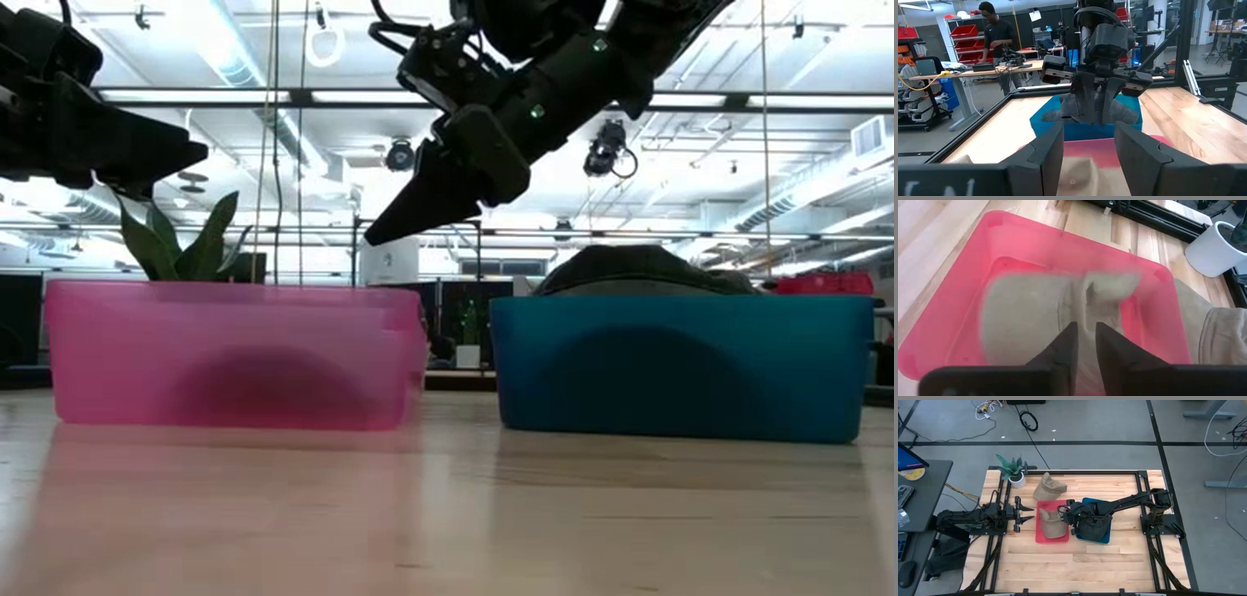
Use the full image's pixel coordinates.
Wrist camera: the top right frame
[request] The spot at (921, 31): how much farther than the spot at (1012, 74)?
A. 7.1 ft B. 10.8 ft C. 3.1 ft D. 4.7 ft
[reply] A. 7.1 ft
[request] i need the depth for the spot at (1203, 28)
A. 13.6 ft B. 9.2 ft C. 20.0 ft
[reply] A. 13.6 ft
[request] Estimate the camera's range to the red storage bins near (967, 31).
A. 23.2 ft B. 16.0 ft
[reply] B. 16.0 ft
